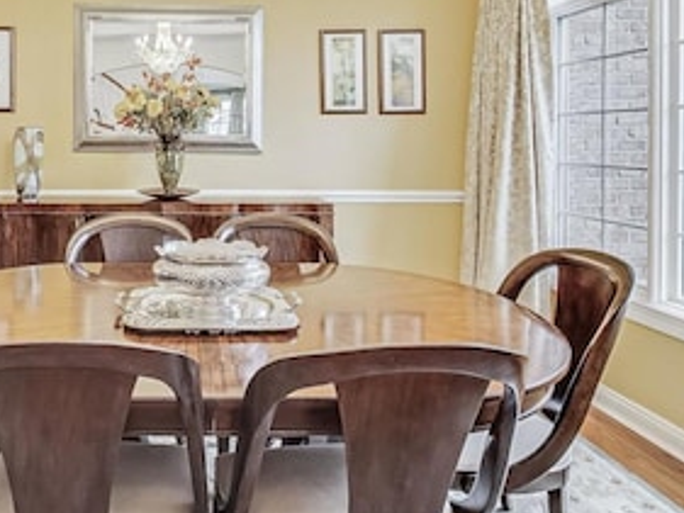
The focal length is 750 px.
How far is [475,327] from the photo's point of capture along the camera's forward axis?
6.42ft

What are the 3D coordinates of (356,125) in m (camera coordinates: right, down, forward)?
(0.07, -0.83, 4.82)

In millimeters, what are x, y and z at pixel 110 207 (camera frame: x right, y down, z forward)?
(-1286, -271, 4022)

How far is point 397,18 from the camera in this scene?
4790 millimetres

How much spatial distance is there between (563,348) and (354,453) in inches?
28.4

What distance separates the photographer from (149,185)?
459cm

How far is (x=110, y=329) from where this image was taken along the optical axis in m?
1.76

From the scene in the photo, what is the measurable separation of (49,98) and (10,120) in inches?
10.9

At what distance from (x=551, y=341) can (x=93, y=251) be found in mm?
2674

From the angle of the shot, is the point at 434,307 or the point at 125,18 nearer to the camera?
the point at 434,307

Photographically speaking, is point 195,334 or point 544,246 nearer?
point 195,334

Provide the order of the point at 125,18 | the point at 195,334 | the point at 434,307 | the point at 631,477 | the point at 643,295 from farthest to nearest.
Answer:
the point at 125,18 → the point at 643,295 → the point at 631,477 → the point at 434,307 → the point at 195,334

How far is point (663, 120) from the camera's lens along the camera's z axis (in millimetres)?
3528

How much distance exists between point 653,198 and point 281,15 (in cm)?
237

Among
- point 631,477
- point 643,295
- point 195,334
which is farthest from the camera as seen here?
point 643,295

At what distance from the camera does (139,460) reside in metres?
1.72

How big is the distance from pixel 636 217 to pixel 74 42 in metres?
3.24

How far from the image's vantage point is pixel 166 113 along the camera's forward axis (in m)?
3.73

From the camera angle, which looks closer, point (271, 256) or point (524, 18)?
point (271, 256)

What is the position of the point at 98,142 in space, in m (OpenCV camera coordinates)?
(-1.50, -0.70, 4.44)

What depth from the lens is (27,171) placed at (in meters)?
4.17

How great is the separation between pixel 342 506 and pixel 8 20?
12.8 ft

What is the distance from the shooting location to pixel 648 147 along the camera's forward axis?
3606 mm
